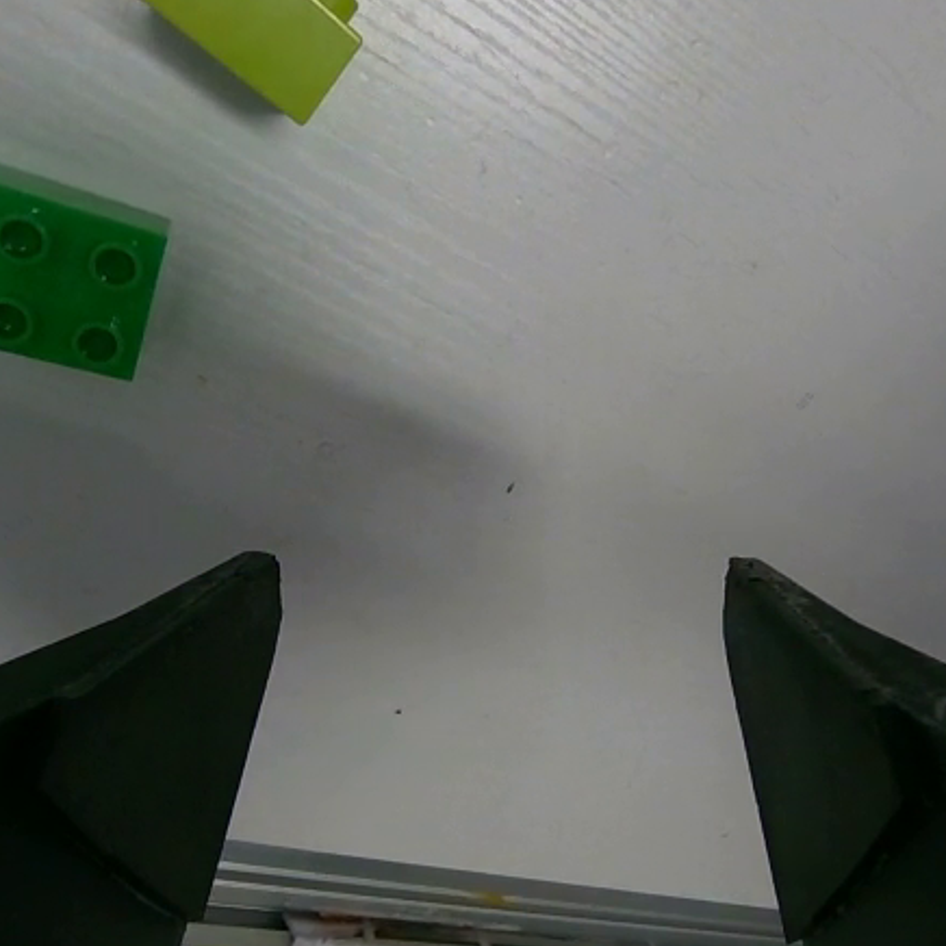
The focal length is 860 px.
- If the robot grabbed the dark green lego at 20,263 when it meant to grab the yellow-green lego at 272,24, did it err to the right or left?
- left
- One person says the yellow-green lego at 272,24 is left of the dark green lego at 20,263 in the camera view; another says right. Which word did the correct person use: left or right?
- right
